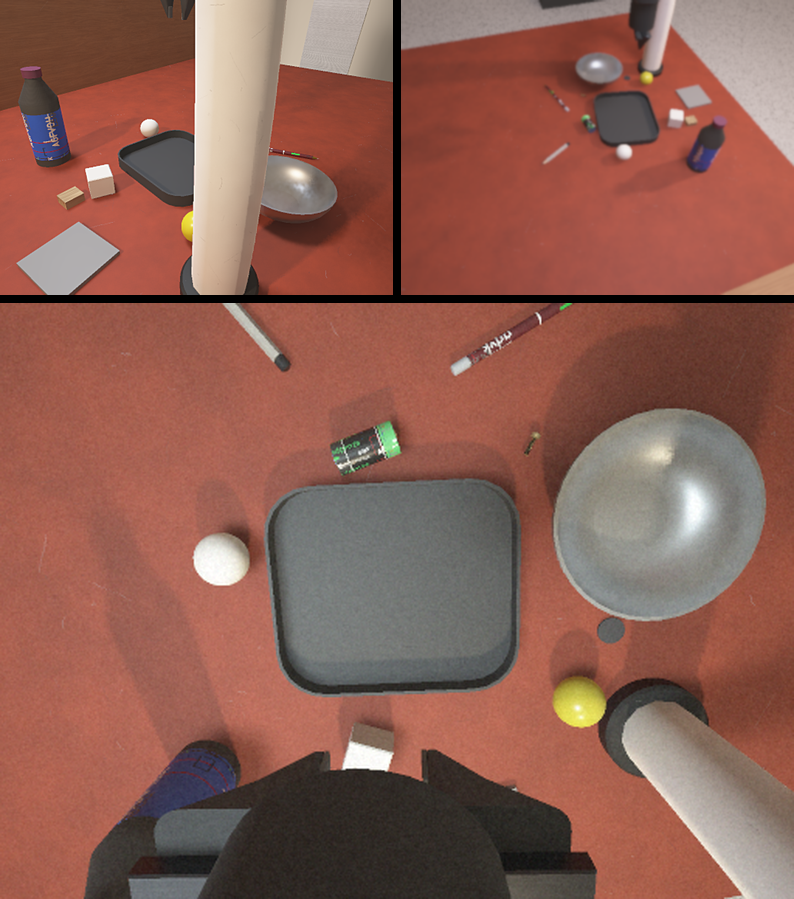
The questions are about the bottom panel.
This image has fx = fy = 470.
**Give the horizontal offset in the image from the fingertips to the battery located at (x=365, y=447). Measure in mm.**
Around 20 mm left.

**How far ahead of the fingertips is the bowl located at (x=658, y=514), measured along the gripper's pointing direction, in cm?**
About 26.0 cm along the axis.

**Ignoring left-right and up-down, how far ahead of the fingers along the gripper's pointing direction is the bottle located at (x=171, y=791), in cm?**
18.9 cm or so.

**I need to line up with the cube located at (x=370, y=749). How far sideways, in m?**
Approximately 0.019 m left.

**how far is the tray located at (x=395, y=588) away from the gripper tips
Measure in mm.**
approx 262 mm

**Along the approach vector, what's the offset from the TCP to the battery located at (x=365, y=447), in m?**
0.238 m more.

